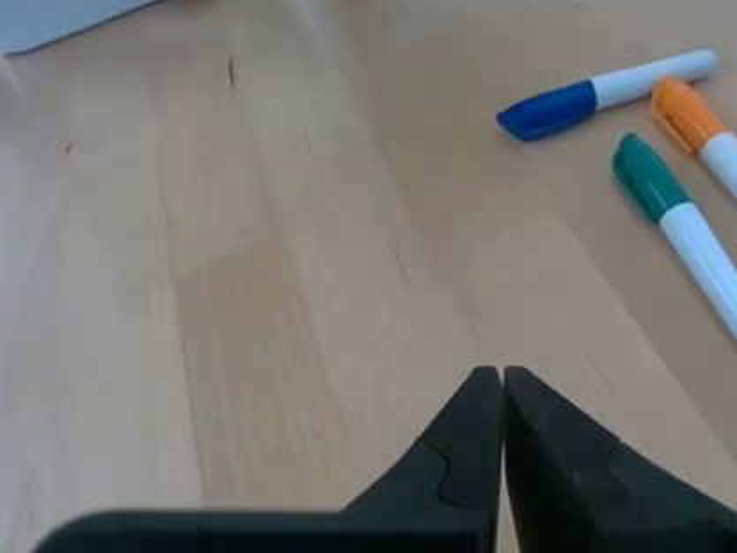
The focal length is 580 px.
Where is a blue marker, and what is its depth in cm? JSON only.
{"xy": [562, 107], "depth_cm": 22.1}
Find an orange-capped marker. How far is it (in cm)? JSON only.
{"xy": [684, 114], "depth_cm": 21.0}
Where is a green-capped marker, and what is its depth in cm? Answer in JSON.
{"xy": [643, 176], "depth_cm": 19.6}
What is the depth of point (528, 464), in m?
0.084
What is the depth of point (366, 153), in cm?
24.3
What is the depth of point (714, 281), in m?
0.170
